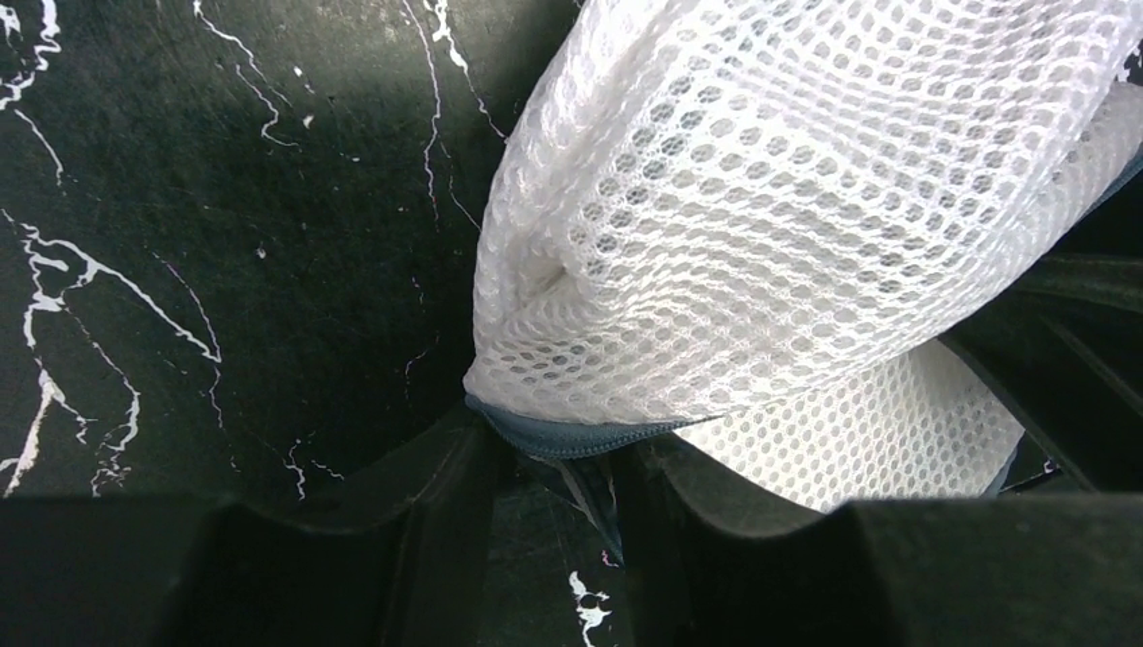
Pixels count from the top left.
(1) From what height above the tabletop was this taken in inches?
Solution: about 5.3 inches
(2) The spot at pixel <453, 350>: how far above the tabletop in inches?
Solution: about 0.0 inches
